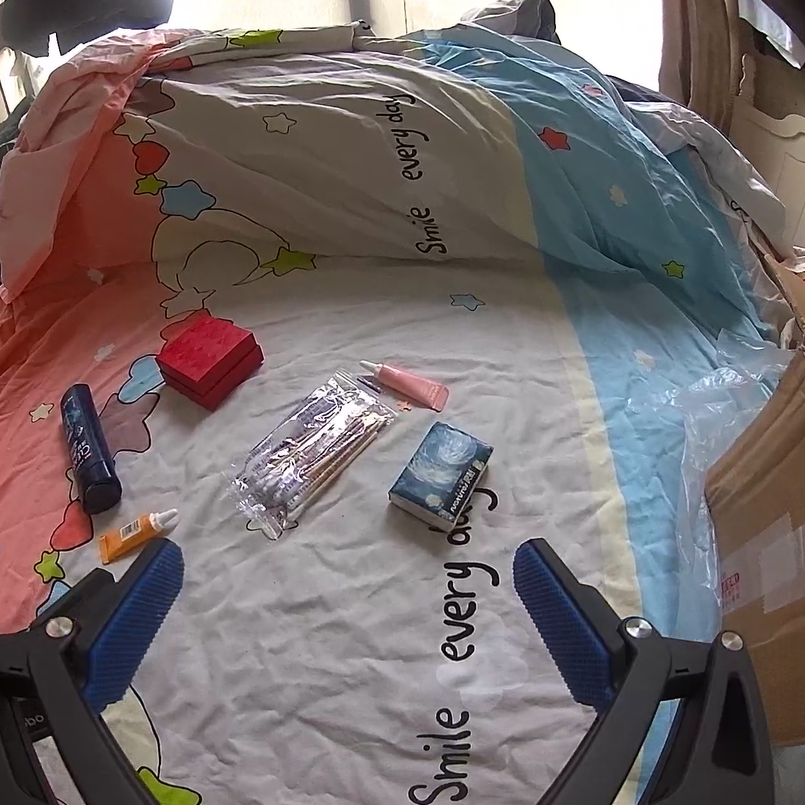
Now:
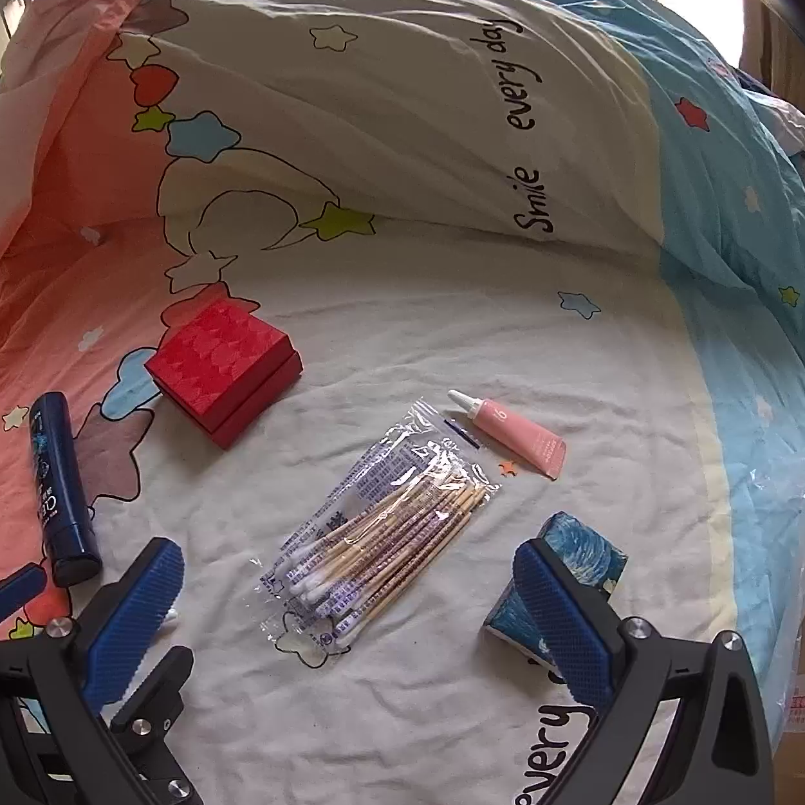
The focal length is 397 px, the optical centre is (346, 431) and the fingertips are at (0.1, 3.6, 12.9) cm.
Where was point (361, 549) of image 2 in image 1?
[302, 458]
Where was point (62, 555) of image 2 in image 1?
[93, 480]
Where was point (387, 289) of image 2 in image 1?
[322, 305]
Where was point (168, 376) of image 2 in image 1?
[173, 362]
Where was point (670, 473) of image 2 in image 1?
[540, 403]
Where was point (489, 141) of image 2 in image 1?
[389, 191]
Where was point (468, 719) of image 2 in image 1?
[387, 572]
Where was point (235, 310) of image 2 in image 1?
[217, 322]
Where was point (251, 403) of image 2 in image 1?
[229, 378]
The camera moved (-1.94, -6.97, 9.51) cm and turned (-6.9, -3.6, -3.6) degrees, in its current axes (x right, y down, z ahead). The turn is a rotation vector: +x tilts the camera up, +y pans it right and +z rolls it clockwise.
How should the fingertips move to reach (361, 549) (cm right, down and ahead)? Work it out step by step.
Match in image 1: (302, 458)
Lens distortion: small
With the camera's turn undone = (302, 458) rotated by (6.9, 3.6, 3.6) degrees = (327, 408)
Disparity in y = 408 - 549 = -141 px
Pixels from centre = 408 - 431 = -23 px
Depth = (focal length × move down - pixels from centre × move ahead) / disparity = (397 × (-6.97) - (-23) × 9.51) / (-141) = (-2767.09 - (-218.73)) / (-141) = -2548.36 / (-141) = 18.1 cm
Right of the camera = (x - centre x) × depth / focal length = (361 - 346) × 18.1 / 397 = 0.7 cm
Down from the camera = (y - centre y) × depth / focal length = (549 - 431) × 18.1 / 397 = 5.4 cm
From the fingertips = (right, down, depth) - fingertips = (0.7, 5.4, 18.1) - (0.1, 3.6, 12.9) = (0.6, 1.8, 5.2) cm
Between the fingers? no
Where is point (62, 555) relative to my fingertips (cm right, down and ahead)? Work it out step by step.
Match in image 1: (93, 480)
Lens distortion: too large to triangulate
Estimated depth ≈ 16.3 cm
Right of the camera ≈ -15.0 cm
Down from the camera ≈ 6.5 cm
From the fingertips = (right, down, depth) - fingertips = (-15.0, 6.5, 16.3) - (0.1, 3.6, 12.9) = (-15.1, 2.9, 3.4) cm
Between the fingers? no
